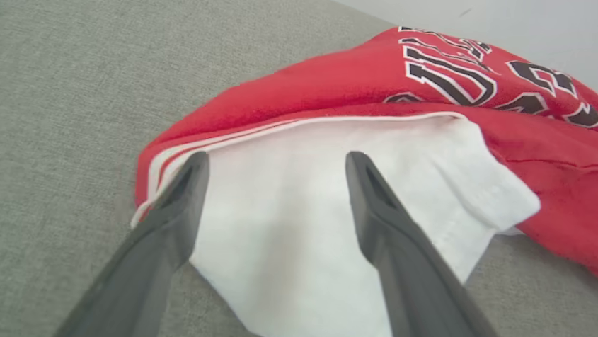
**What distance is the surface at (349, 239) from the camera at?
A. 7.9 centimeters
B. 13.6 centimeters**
B

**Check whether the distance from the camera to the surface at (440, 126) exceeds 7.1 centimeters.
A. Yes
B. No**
A

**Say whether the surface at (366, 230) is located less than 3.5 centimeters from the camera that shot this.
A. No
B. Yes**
A

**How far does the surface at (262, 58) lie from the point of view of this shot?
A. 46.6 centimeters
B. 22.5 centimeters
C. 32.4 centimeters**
B

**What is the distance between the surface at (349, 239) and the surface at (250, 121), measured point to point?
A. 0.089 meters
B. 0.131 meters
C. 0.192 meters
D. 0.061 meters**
D

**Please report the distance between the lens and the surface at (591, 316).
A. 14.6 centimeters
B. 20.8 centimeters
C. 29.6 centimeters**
B

